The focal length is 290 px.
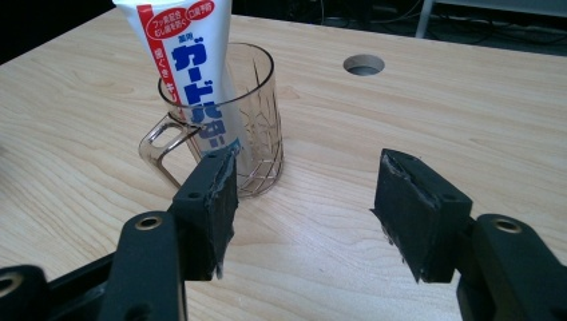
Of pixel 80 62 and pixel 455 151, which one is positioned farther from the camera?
pixel 80 62

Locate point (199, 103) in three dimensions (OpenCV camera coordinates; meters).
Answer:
(-0.050, -0.034, 0.174)

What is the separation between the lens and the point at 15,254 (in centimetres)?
23.7

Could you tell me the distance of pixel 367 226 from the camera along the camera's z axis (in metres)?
0.21

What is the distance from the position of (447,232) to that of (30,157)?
0.40 metres

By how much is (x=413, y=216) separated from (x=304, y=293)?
0.13 meters

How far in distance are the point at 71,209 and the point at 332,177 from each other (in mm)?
234

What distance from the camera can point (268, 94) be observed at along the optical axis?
7.19 inches

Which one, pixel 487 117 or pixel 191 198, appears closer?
pixel 191 198

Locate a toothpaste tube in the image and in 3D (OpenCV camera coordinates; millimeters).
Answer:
(190, 63), at (-51, -54, 161)

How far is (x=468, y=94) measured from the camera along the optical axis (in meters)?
0.30

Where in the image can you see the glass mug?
(223, 126)

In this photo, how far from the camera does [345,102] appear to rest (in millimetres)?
311

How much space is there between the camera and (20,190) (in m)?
0.28

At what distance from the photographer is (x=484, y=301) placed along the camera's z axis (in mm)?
63

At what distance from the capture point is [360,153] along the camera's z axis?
0.860 feet

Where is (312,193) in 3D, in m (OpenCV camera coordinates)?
(0.024, 0.027, 0.240)

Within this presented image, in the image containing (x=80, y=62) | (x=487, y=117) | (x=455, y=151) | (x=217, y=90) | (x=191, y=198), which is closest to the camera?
(x=191, y=198)

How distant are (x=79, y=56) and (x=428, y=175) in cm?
55.3
